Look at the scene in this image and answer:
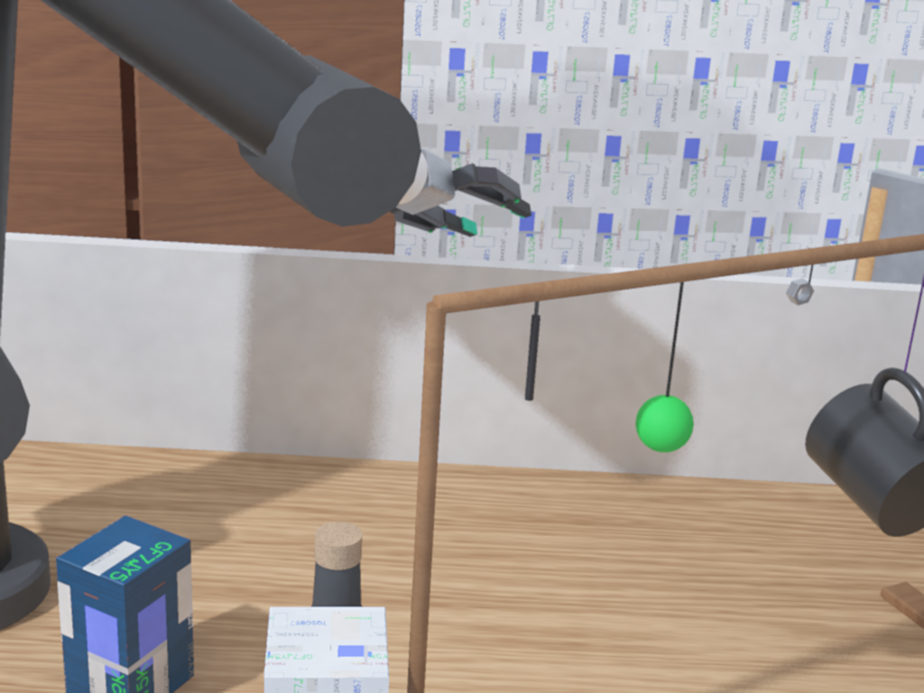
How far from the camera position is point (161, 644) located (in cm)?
103.2

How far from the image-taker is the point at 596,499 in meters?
1.386

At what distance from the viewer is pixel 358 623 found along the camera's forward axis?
0.818 m

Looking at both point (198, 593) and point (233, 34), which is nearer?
point (233, 34)

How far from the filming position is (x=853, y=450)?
3.380 ft

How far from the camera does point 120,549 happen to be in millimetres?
1014

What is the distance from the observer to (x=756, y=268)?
90.6 centimetres

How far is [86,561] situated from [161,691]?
128 mm

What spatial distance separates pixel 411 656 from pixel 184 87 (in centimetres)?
45.1

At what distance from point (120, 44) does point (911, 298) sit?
81.4 cm

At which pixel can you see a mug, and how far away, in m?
(874, 451), 1.017 m

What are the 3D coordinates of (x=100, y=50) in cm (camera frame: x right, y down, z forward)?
(-48.2, -39.5, 179.9)

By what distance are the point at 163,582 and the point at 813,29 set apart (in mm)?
2731

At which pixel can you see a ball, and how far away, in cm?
(664, 423), 90.9 cm

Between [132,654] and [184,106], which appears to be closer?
[132,654]

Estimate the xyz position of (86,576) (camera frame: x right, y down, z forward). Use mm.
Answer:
(-275, 168, 988)

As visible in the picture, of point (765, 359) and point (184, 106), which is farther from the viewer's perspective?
point (184, 106)

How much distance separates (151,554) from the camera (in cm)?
100.9

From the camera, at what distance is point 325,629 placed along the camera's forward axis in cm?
81.0
